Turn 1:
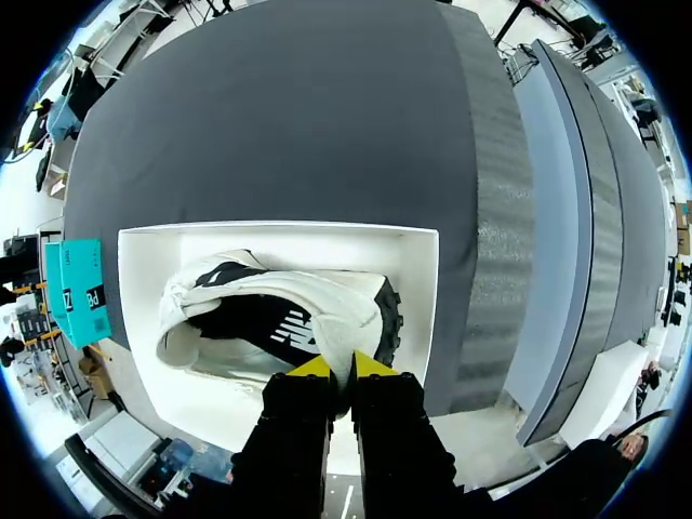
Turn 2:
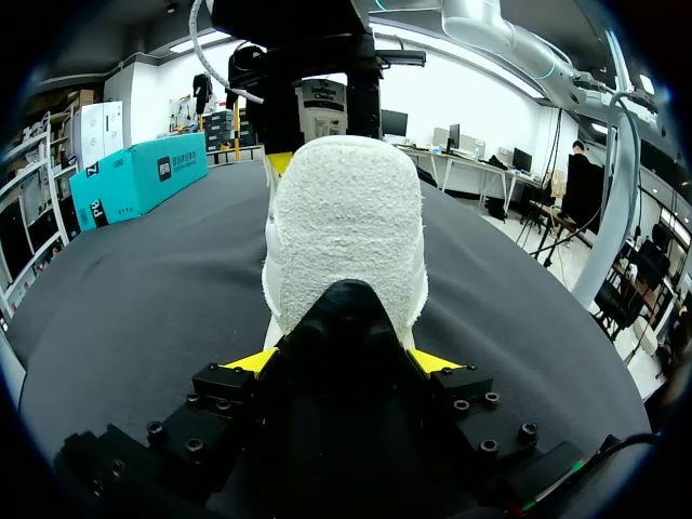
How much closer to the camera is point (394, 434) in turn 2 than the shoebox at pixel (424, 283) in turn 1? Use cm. 8.8 centimeters.
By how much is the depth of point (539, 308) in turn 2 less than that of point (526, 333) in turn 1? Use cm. 14.1 centimeters.
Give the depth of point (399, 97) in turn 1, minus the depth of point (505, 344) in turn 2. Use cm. 14.7 centimeters.
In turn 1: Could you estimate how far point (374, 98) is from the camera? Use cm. Approx. 28.5 centimeters.
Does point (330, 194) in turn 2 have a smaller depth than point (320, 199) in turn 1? Yes.
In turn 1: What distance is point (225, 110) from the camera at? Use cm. Approx. 29.9 centimeters.
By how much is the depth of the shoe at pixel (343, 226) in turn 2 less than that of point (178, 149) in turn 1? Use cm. 23.6 centimeters.
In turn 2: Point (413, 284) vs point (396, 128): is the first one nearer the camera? Yes.
